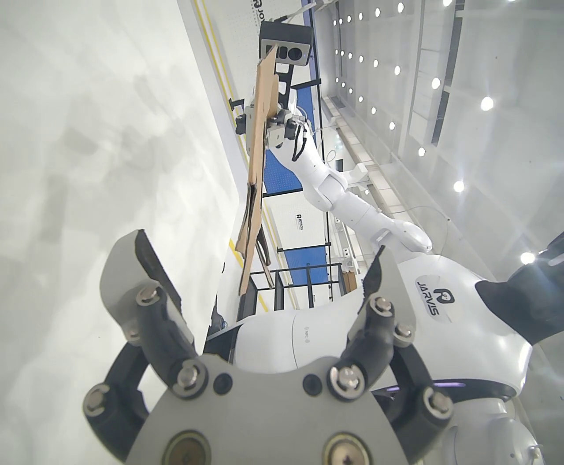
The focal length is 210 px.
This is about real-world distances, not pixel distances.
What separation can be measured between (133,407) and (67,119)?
278 mm

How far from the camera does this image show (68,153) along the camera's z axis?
20.0cm

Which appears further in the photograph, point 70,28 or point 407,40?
point 407,40

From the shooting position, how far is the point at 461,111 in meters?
3.234

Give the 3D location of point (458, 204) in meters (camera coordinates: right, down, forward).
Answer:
(3.451, -0.572, 3.684)

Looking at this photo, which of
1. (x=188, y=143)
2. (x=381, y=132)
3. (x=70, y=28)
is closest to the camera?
(x=70, y=28)

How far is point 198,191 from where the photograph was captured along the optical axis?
478mm

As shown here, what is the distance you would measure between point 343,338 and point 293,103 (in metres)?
0.505

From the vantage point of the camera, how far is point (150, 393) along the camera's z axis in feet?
0.872

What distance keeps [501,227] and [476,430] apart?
4.202 meters

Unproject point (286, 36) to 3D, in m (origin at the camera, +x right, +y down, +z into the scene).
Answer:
(0.021, -0.243, 0.244)

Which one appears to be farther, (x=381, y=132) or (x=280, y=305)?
(x=381, y=132)

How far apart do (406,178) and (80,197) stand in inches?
232.43

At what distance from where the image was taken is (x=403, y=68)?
417.8 cm

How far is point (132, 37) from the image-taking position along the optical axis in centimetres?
30.1

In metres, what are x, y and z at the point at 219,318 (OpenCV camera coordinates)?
(-0.234, 0.383, 0.977)

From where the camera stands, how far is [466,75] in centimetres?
297.1

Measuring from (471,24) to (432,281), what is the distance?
4.717 meters

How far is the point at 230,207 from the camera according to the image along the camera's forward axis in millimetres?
687

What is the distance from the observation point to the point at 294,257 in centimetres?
411.7

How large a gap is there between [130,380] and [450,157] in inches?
201.45

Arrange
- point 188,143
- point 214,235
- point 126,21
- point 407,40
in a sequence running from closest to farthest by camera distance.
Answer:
point 126,21 < point 188,143 < point 214,235 < point 407,40

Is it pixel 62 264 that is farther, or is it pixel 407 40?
pixel 407 40
